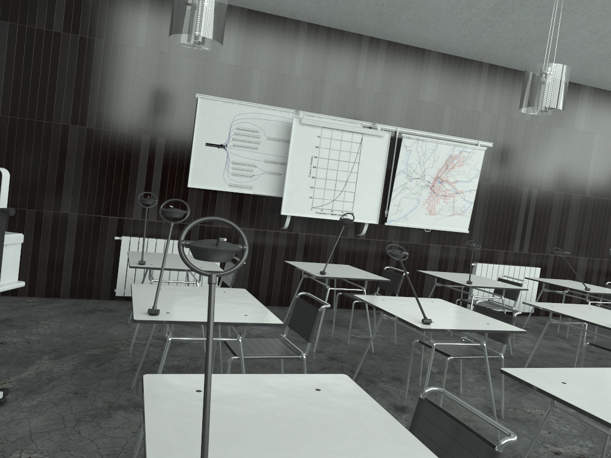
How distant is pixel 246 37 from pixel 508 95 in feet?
11.5

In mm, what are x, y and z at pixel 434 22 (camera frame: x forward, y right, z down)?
(5978, 1459, -2336)

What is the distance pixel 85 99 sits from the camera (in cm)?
530

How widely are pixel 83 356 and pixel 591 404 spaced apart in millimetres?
3187

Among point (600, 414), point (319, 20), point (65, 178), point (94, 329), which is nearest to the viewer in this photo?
point (600, 414)

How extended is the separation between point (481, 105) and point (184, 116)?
376 centimetres

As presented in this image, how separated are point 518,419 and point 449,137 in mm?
4038

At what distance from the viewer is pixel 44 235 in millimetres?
5279

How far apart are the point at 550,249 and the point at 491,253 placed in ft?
3.18

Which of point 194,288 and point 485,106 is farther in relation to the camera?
point 485,106

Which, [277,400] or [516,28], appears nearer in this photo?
[277,400]

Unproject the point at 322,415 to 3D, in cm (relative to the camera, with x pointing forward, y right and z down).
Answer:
(152, 5, 53)

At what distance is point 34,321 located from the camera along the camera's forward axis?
4483 mm

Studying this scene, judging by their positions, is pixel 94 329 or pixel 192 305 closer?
pixel 192 305

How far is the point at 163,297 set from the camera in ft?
9.43

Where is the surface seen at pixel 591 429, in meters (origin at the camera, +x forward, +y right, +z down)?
(3.40, 1.84, 1.29)

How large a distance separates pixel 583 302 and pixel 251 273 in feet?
16.2

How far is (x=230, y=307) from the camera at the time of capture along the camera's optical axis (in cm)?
280

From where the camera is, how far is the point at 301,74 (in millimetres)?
6012

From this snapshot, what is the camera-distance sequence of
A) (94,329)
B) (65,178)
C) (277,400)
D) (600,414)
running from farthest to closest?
(65,178), (94,329), (600,414), (277,400)

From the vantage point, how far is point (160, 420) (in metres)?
1.37

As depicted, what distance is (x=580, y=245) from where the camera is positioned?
7.52 metres

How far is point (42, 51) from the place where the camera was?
16.9ft
